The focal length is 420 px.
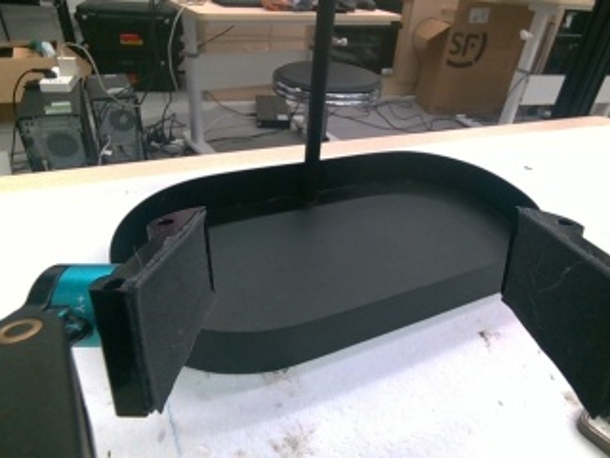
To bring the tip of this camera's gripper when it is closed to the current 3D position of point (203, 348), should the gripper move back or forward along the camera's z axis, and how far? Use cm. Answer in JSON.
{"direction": "forward", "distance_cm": 7.7}

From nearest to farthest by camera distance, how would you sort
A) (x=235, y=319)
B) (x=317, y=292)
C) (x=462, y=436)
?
(x=462, y=436) → (x=235, y=319) → (x=317, y=292)

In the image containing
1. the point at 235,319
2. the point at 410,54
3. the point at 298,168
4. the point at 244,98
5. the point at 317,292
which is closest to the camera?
the point at 235,319

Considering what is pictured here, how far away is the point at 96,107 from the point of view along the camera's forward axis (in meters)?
1.398

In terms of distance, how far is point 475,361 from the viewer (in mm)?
216

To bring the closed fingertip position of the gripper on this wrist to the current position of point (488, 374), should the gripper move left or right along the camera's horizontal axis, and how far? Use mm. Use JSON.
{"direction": "right", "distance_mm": 81}

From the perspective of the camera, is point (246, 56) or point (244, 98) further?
point (244, 98)

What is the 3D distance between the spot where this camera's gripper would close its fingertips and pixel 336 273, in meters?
0.154

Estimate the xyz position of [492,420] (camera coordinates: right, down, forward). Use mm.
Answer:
(88, 89, 188)

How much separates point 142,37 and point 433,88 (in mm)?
1718

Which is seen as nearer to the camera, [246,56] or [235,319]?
[235,319]

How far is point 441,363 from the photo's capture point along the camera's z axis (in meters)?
0.214

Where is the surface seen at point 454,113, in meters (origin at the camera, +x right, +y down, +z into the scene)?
(0.956, -0.736, 2.597)

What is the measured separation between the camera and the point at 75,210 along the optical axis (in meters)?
0.323

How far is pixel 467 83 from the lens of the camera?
2.479 m

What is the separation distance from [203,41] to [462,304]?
1.777 metres

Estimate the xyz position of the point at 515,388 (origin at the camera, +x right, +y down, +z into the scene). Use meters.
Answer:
(0.106, 0.080, 0.203)

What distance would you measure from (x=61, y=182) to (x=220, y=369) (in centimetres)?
26.3

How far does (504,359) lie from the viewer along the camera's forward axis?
0.715ft

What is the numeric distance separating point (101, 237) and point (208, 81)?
1.622 metres

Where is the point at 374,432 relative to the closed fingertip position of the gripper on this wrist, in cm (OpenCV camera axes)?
(1.6, 8.2, 6.7)

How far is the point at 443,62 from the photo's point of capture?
2409 millimetres

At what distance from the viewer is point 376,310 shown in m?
0.210

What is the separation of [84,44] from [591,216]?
8.545ft

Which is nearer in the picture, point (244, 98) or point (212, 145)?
point (212, 145)

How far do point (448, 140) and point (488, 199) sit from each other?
18.0 cm

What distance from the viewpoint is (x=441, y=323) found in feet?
0.780
